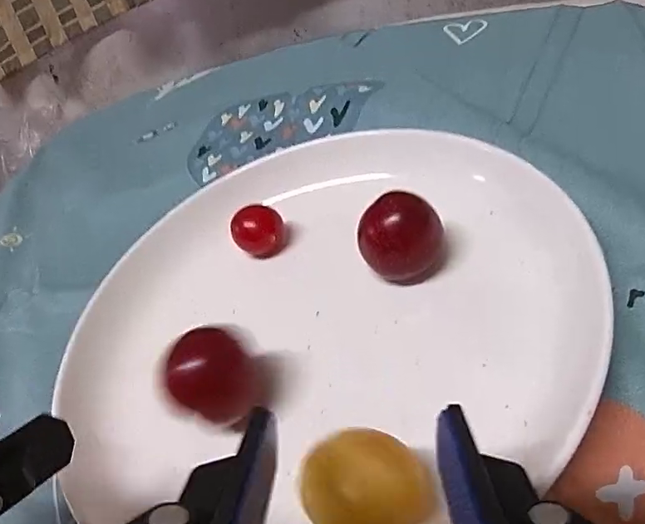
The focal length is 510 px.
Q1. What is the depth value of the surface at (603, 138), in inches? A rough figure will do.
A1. Approx. 10 in.

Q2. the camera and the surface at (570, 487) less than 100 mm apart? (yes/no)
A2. No.

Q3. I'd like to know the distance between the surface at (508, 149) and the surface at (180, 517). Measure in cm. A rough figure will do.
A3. Approx. 26 cm.

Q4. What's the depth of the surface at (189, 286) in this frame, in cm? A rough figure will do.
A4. Approx. 28 cm.

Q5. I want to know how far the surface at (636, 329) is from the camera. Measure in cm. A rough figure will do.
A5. Approx. 17 cm.

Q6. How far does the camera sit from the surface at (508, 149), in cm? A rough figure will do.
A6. Approx. 27 cm.

